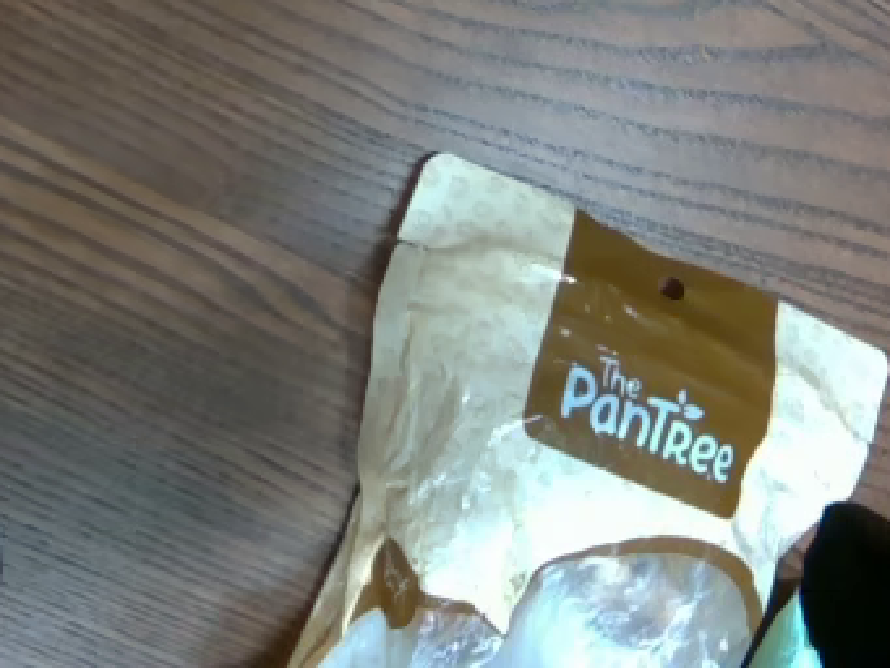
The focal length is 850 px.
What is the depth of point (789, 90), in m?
0.244
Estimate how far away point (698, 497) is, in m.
0.220
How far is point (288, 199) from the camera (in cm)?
23.3
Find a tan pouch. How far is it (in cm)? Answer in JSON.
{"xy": [622, 413], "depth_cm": 21.6}
